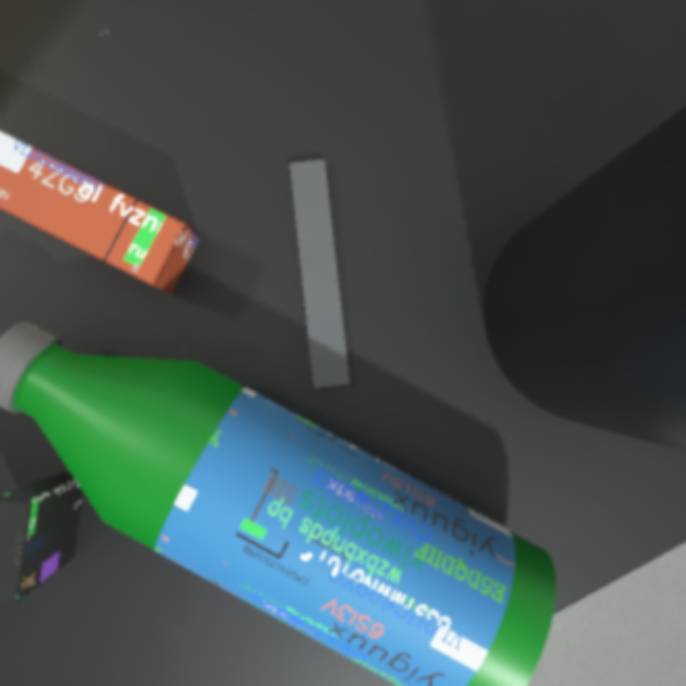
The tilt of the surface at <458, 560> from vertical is 55 deg.
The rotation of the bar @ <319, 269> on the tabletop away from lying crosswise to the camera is 84 deg.
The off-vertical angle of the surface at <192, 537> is 60 deg.
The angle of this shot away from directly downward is 3 deg.
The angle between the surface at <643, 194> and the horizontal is 90 deg.
